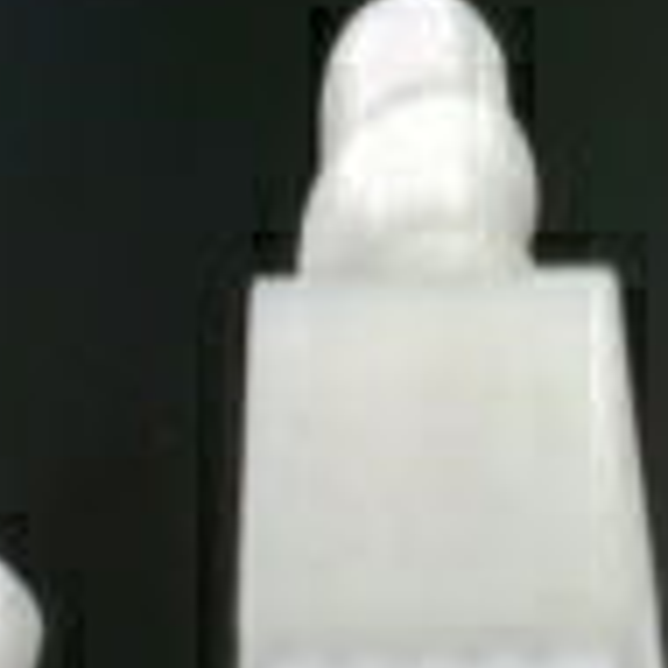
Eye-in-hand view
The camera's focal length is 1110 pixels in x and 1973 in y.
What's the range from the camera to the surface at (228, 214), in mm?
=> about 242mm
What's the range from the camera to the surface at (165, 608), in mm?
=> about 207mm
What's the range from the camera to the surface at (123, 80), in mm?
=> about 255mm
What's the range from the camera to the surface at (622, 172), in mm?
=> about 248mm
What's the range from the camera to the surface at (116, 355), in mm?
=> about 228mm
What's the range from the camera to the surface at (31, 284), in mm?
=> about 234mm
